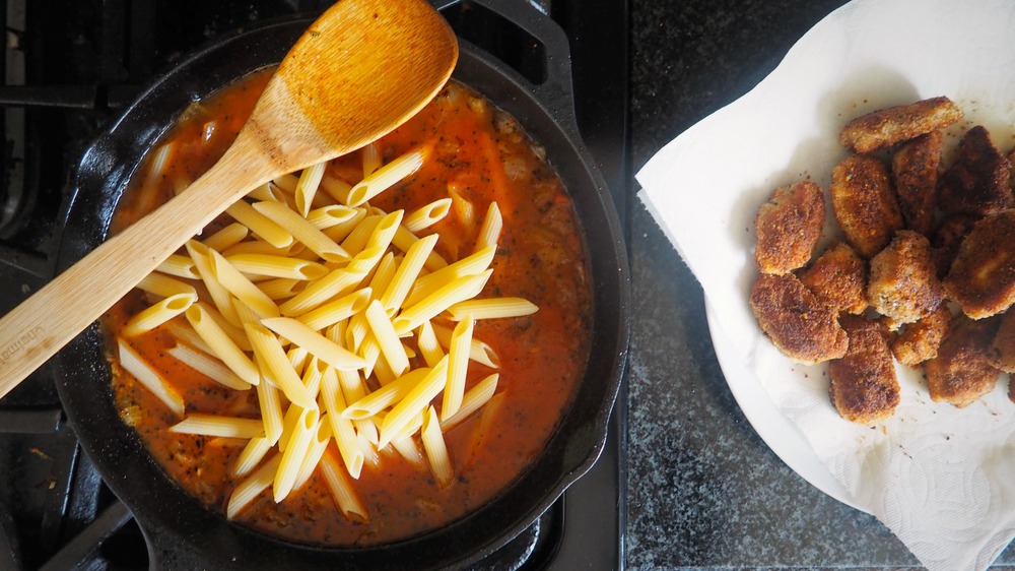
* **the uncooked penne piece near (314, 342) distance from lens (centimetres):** 45
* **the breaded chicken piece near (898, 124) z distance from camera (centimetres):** 49
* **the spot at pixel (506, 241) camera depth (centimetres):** 48
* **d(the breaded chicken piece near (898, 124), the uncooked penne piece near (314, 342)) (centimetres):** 30
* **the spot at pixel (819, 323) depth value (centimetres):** 49
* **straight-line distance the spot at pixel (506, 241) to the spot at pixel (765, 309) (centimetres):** 13
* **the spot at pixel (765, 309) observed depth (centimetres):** 49
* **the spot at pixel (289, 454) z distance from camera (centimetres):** 45
